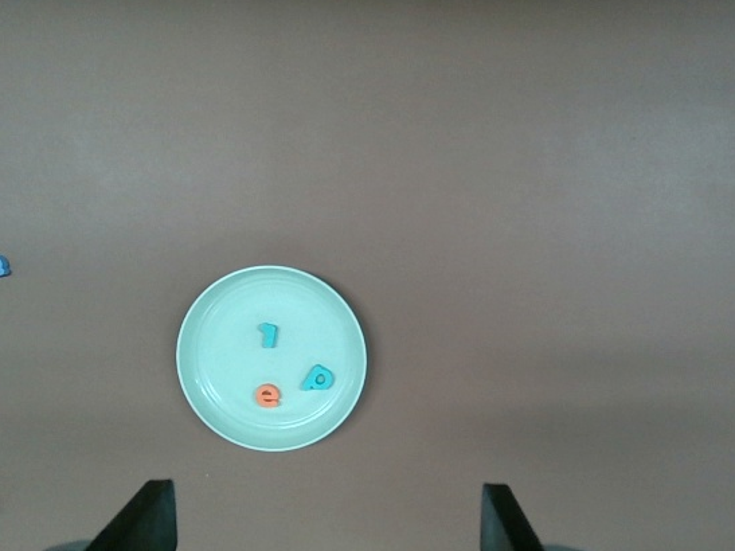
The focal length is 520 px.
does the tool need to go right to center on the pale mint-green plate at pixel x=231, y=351 nope
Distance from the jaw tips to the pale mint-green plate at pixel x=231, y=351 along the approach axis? ~39.7 centimeters
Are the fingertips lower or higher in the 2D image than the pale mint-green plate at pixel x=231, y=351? lower
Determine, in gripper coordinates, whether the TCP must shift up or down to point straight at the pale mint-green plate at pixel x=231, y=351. down
